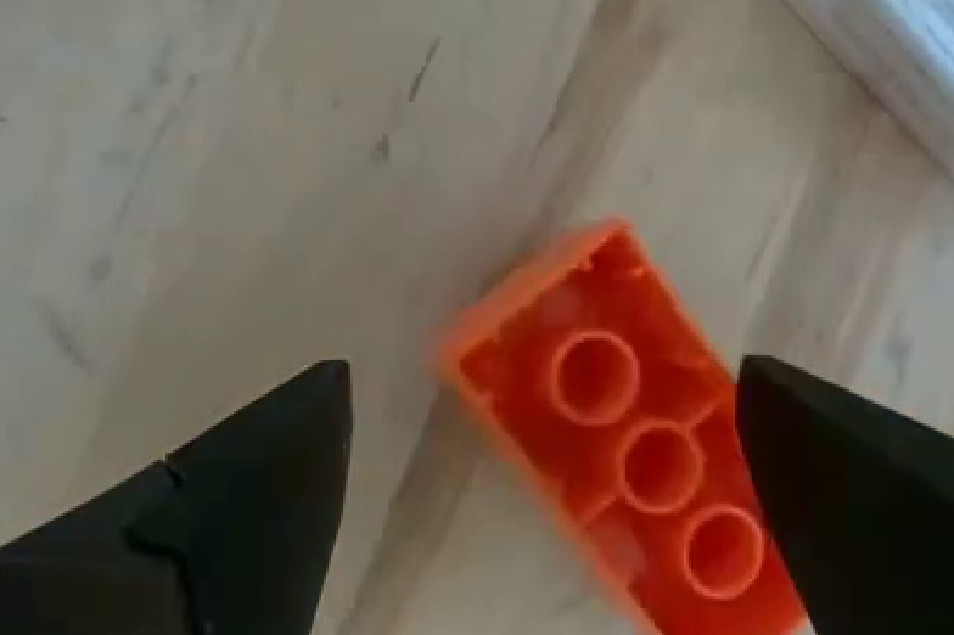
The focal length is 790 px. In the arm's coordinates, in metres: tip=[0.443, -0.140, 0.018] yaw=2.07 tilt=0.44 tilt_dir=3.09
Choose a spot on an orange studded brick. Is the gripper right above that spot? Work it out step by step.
Orange studded brick: at (641, 463)
Going straight down, the gripper lands at: (539, 383)
Offset right in the picture ≈ 0.014 m
Offset up in the picture ≈ -0.011 m
Picture right, in the arm's axes = (cos(yaw), sin(yaw)) = (cos(2.07), sin(2.07)) = (-0.479, 0.878)
Picture up, in the arm's axes = (-sin(yaw), cos(yaw)) = (-0.878, -0.479)
Move = offset right * picture right + offset up * picture up = 0.014 * (-0.479, 0.878) + (-0.011) * (-0.878, -0.479) = (0.003, 0.018) m
Goal = tip + move = (0.443, -0.140) + (0.003, 0.018) = (0.446, -0.122) m
Length of the move = sqrt(0.003^2 + 0.018^2) = 0.018 m
Lined up (within 0.02 m)? 0.018 < 0.02, so yes
